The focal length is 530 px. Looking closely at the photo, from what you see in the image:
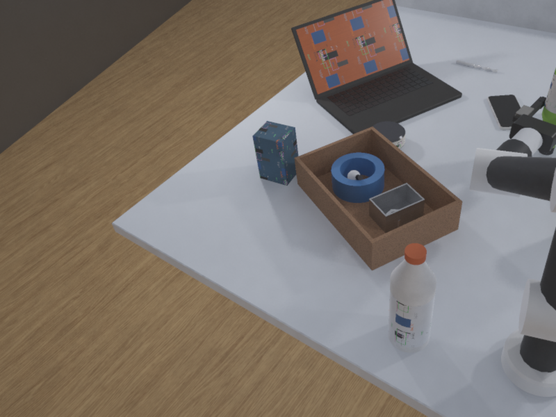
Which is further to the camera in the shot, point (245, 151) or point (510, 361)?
point (245, 151)

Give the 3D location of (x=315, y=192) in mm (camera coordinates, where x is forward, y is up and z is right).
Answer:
(1121, 33, 78)

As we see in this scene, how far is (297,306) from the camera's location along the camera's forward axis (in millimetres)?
959

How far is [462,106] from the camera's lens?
135.1cm

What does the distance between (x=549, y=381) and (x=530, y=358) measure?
0.04 meters

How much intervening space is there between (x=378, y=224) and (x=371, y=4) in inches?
27.87

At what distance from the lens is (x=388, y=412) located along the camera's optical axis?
5.643 ft

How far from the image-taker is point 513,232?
1027 mm

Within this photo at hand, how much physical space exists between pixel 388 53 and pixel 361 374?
3.133 ft

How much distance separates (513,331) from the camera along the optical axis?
872 millimetres

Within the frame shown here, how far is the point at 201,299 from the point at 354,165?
1.17 meters

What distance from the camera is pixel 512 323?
0.88m

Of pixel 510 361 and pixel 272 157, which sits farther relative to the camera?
pixel 272 157

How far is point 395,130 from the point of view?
1253mm

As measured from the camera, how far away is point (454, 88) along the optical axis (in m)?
1.39

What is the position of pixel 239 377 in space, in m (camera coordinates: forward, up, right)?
(1.873, -0.594, -0.135)

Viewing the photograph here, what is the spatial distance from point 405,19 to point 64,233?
1795mm

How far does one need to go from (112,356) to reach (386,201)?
136.1cm

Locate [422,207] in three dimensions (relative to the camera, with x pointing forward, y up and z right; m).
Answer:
(1.063, 0.002, 0.289)

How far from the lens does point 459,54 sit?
154.3cm

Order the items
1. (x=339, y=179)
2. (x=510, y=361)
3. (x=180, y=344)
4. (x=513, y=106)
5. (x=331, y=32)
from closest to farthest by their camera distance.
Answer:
(x=510, y=361) < (x=339, y=179) < (x=513, y=106) < (x=331, y=32) < (x=180, y=344)

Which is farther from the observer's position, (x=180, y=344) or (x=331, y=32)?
(x=180, y=344)

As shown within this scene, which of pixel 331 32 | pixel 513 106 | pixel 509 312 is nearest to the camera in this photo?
pixel 509 312
